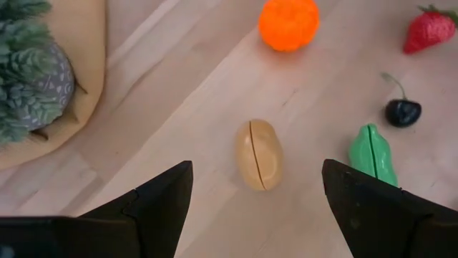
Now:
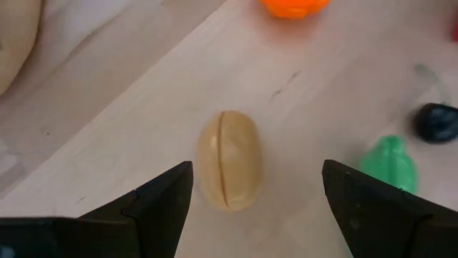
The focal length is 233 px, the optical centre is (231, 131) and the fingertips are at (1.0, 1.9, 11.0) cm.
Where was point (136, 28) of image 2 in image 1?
[175, 68]
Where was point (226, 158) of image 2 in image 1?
[258, 151]
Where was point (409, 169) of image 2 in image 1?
[385, 146]
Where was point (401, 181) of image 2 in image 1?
[379, 155]
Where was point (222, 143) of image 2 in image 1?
[253, 142]
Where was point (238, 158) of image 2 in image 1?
[266, 150]
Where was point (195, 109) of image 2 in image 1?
[227, 121]
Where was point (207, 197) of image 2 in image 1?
[246, 182]
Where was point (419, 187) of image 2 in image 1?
[393, 158]
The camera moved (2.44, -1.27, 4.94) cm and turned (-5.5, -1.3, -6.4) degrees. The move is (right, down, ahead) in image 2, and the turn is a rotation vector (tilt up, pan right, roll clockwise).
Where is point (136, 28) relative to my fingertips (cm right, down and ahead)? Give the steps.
Match in image 1: (175, 68)
Lens distortion: small
Without the rotation = (175, 68) rotated by (5.5, 1.3, 6.4) degrees = (188, 38)
Disparity in x = 188 - 136 = 52 px
Pixels from centre = 188 - 231 = -43 px
Depth = (focal length * move right - pixels from centre * move ahead) / disparity = (233 * 2.44 - (-43) * 4.94) / 52 = (568.52 - (-212.42)) / 52 = 780.94 / 52 = 15.0 cm
Right of the camera = (x - centre x) * depth / focal length = (136 - 231) * 15.0 / 233 = -6.1 cm
Down from the camera = (y - centre y) * depth / focal length = (28 - 131) * 15.0 / 233 = -6.6 cm
From the fingertips = (right, down, depth) - fingertips = (-6.1, -6.6, 15.0) - (1.0, 1.9, 11.0) = (-7.1, -8.5, 4.0) cm
Would the fingertips close on that exact spot? no
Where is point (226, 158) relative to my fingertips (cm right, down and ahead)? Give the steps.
Match in image 1: (258, 151)
Lens distortion: small
Without the rotation = (258, 151) rotated by (5.5, 1.3, 6.4) degrees = (262, 132)
Disparity in x = 262 - 226 = 36 px
Pixels from centre = 262 - 231 = 31 px
Depth = (focal length * move right - pixels from centre * move ahead) / disparity = (233 * 2.44 - 31 * 4.94) / 36 = (568.52 - 153.14) / 36 = 415.38 / 36 = 11.5 cm
Right of the camera = (x - centre x) * depth / focal length = (226 - 231) * 11.5 / 233 = -0.2 cm
Down from the camera = (y - centre y) * depth / focal length = (158 - 131) * 11.5 / 233 = 1.3 cm
From the fingertips = (right, down, depth) - fingertips = (-0.2, 1.3, 11.5) - (1.0, 1.9, 11.0) = (-1.2, -0.6, 0.5) cm
Would the fingertips close on that exact spot? maybe
